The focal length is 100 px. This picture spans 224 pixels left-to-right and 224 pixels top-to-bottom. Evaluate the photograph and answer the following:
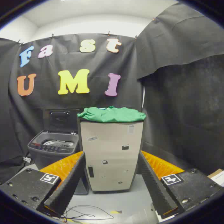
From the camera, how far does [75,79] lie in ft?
3.525

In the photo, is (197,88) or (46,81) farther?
(46,81)

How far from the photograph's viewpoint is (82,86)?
111.4 centimetres

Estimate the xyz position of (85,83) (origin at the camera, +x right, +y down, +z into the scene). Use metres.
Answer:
(-0.298, -0.367, 1.113)

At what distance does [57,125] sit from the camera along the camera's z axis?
861mm

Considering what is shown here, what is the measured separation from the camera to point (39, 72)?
96.9 centimetres

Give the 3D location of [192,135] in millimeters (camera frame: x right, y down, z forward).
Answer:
(537, 172, 539)

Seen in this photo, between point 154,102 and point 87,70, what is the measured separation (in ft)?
2.734

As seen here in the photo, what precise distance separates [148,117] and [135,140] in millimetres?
614

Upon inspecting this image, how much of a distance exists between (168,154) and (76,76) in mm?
1300

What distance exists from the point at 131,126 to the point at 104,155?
11.02 inches

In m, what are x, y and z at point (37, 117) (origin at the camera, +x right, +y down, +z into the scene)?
(-0.944, 0.064, 1.085)

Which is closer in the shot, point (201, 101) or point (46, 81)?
point (201, 101)

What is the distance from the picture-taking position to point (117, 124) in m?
0.562

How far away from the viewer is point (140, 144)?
62.1 cm

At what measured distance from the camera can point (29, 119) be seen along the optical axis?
1062 millimetres

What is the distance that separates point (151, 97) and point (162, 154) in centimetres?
67.8

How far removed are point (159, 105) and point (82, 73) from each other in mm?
904

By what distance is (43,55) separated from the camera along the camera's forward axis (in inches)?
36.36

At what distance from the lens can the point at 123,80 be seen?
1228 mm

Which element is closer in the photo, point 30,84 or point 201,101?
point 201,101
